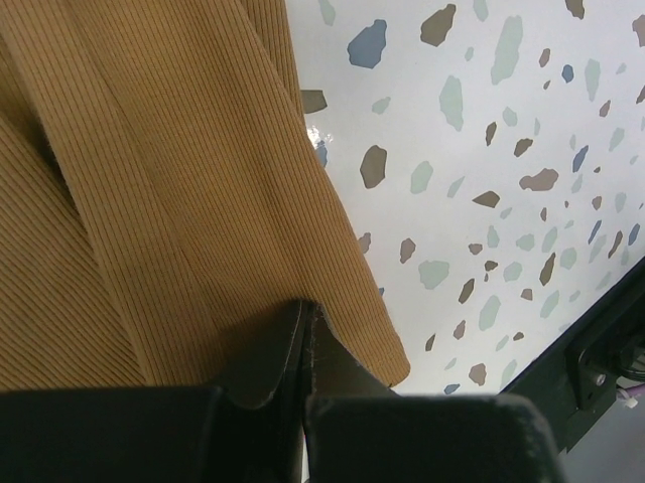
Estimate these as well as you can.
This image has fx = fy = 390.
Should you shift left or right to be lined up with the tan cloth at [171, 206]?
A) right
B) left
B
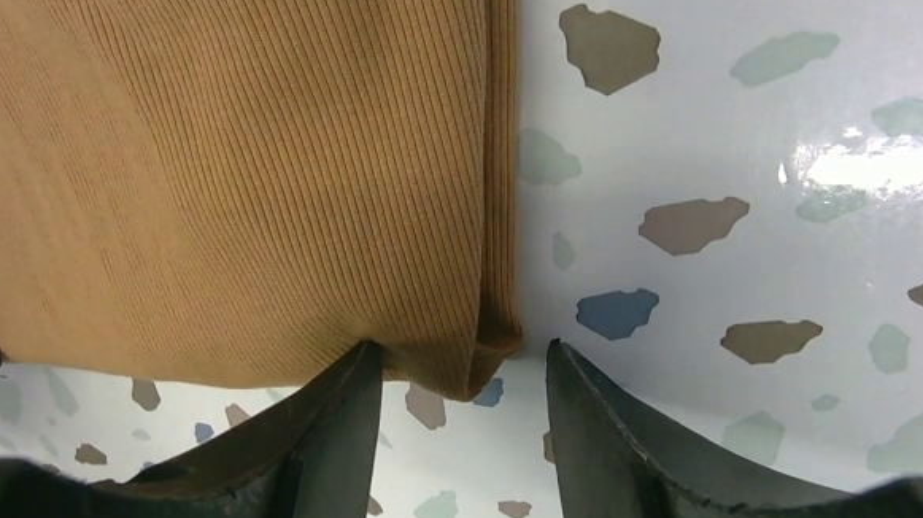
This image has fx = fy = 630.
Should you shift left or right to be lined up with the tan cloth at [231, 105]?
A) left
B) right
A
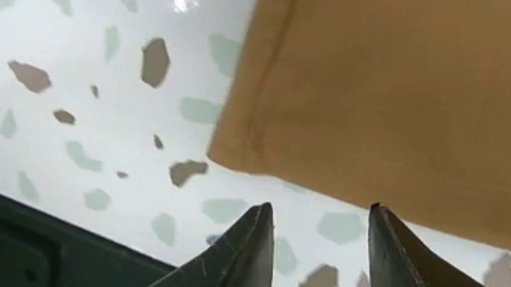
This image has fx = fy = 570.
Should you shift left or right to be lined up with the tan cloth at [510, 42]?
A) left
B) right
B
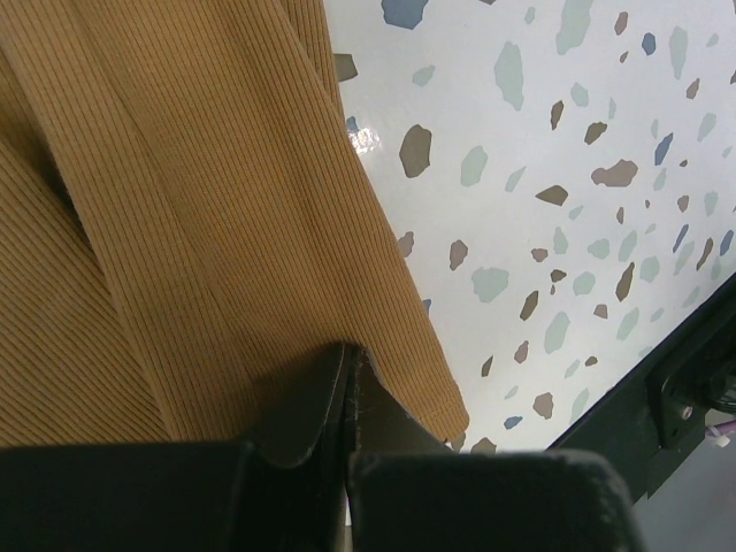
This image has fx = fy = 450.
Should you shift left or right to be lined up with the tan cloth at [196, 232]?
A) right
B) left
B
